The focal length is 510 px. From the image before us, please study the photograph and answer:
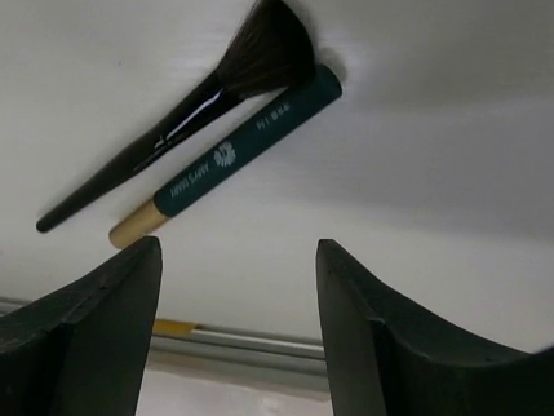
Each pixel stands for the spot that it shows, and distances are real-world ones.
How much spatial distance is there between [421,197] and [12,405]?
0.157 metres

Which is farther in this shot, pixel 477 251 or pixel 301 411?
pixel 301 411

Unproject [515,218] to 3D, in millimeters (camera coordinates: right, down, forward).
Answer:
(86, 4, 187)

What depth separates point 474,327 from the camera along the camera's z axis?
23.0 centimetres

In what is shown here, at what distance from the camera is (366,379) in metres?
0.084

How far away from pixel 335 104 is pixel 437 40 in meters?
0.039

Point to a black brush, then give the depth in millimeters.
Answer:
(181, 123), 186 millimeters

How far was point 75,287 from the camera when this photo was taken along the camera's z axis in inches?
4.04

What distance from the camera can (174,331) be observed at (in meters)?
0.296

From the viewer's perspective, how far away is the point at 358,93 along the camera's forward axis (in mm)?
168

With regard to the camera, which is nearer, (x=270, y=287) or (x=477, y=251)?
(x=477, y=251)

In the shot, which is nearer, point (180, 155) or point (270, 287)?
point (180, 155)

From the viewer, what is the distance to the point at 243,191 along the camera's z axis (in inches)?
8.25

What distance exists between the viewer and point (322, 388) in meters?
0.286

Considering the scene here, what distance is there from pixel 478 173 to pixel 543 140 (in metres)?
0.023

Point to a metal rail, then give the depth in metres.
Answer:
[246, 335], 0.278 metres

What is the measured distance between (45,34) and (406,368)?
0.177 metres

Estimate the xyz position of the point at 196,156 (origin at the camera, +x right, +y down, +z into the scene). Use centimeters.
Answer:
(-3.2, -2.1, 20.2)

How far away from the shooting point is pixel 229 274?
248mm
